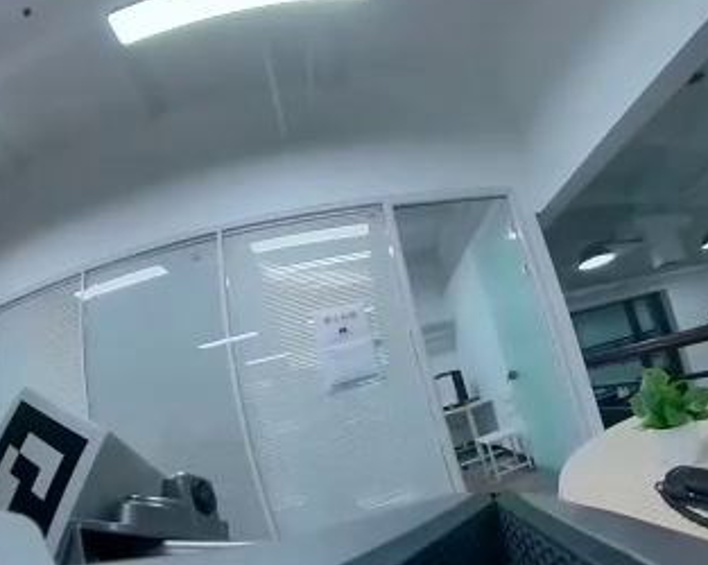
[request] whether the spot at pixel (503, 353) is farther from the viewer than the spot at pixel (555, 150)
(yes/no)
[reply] yes
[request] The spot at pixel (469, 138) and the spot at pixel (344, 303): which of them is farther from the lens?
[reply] spot at pixel (469, 138)
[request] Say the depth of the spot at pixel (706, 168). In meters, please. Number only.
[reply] 2.91
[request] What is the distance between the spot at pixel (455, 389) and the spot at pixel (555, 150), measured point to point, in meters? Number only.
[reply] 3.13
